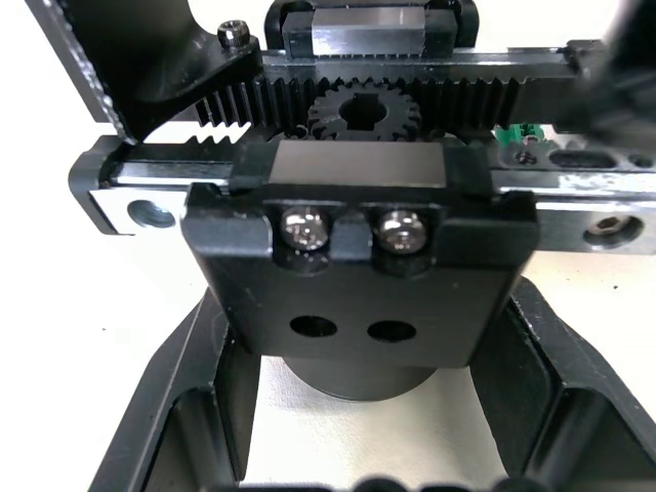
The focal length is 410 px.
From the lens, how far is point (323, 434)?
90 millimetres

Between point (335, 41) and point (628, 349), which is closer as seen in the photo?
point (335, 41)

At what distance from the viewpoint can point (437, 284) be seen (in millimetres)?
54

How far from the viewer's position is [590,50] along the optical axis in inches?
2.91

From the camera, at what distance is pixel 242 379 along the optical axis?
0.071 m

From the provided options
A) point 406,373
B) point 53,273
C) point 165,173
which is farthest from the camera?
point 53,273

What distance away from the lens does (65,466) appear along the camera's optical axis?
8.7cm

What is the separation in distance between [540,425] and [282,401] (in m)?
0.056

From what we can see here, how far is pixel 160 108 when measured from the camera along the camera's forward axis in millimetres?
68

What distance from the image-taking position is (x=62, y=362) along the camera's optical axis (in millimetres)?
102

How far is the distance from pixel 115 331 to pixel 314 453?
0.199 feet

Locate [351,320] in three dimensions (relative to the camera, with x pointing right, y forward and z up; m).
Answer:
(0.003, 0.059, -0.011)

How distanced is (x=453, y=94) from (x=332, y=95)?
2.1 centimetres

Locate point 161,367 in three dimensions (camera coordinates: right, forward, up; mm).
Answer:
(-26, 63, -19)

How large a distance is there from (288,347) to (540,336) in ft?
0.131

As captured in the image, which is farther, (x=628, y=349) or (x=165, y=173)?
(x=628, y=349)

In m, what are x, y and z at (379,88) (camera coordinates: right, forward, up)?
(0.008, 0.068, 0.026)

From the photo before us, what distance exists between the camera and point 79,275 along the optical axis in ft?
0.386

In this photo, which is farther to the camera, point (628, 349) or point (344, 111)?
point (628, 349)

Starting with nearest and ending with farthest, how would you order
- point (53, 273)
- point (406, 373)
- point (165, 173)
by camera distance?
point (165, 173) < point (406, 373) < point (53, 273)

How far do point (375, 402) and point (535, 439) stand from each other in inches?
1.50

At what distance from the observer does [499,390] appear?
72 mm
